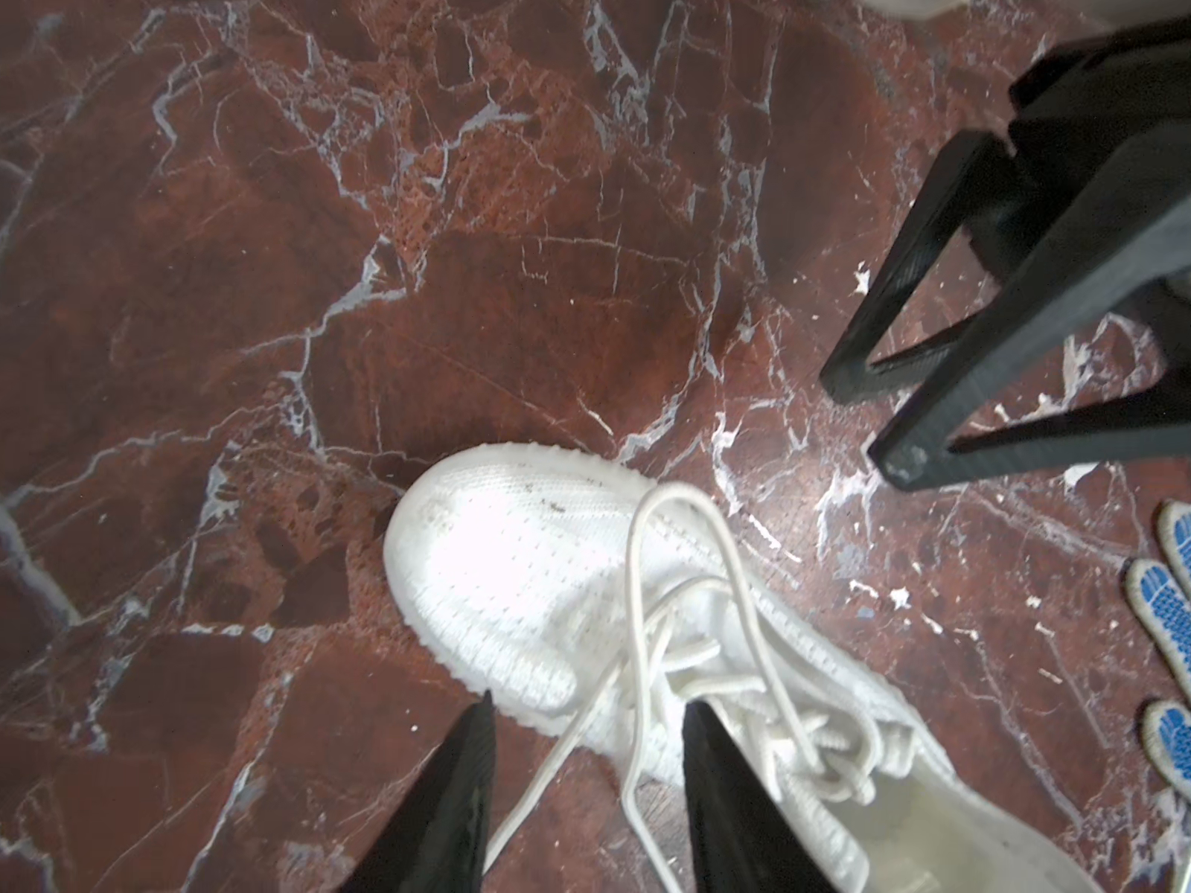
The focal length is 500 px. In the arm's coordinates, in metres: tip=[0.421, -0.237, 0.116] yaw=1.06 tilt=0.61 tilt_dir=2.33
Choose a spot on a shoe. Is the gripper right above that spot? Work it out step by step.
Shoe: at (534, 541)
Where the gripper would land: (539, 638)
Error right in the image ~ -0.001 m
Error up in the image ~ 0.029 m
Image right, in the arm's axes = (cos(yaw), sin(yaw)) = (cos(1.06), sin(1.06)) = (0.489, 0.872)
Image up, in the arm's axes = (-sin(yaw), cos(yaw)) = (-0.872, 0.489)
Move = error right * image right + error up * image up = -0.001 * (0.489, 0.872) + 0.029 * (-0.872, 0.489) = (-0.026, 0.013) m
New position = tip + move = (0.421, -0.237) + (-0.026, 0.013) = (0.395, -0.224) m
Distance to move = sqrt((-0.026)**2 + 0.013**2) = 0.029 m
Lined up (within 0.02 m)? 0.029 >= 0.02, so no
